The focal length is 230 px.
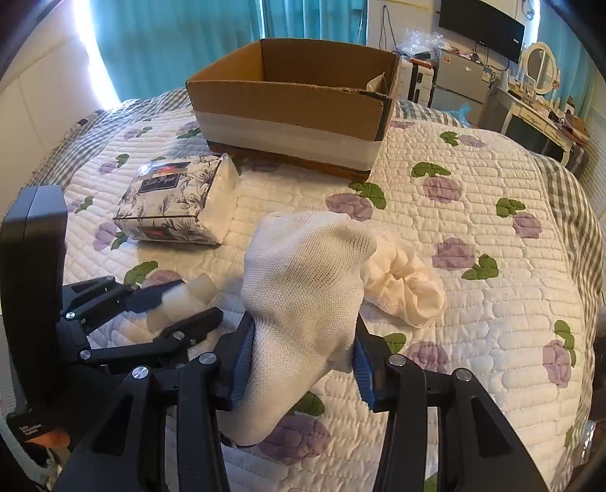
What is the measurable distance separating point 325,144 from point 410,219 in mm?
112

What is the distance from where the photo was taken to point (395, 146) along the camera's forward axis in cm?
27.3

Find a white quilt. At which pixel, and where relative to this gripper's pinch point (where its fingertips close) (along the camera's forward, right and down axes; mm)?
(473, 212), offset (73, 186, -82)

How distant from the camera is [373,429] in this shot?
4.67 inches

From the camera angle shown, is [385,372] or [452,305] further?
[452,305]

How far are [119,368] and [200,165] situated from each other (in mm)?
174

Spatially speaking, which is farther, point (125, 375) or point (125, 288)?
point (125, 288)

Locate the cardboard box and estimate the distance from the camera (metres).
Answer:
(295, 114), 0.187 metres

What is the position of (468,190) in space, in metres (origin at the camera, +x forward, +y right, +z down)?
(0.215, 0.194, -0.074)

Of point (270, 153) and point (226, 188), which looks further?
point (270, 153)

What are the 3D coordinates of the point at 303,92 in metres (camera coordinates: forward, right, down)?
(0.165, 0.001, -0.137)

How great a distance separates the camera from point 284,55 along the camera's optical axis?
26.8cm

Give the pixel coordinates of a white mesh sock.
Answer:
(306, 291)

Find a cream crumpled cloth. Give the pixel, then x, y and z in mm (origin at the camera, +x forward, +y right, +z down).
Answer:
[405,280], at (157, 75, 19)

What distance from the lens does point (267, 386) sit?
3.44 inches

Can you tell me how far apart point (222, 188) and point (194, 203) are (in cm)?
3.2

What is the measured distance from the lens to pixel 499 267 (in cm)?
16.1

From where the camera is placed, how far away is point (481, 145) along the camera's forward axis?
235mm

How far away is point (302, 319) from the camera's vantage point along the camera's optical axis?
0.096 m

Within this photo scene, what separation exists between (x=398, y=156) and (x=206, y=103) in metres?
0.238

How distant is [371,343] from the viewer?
9.2cm
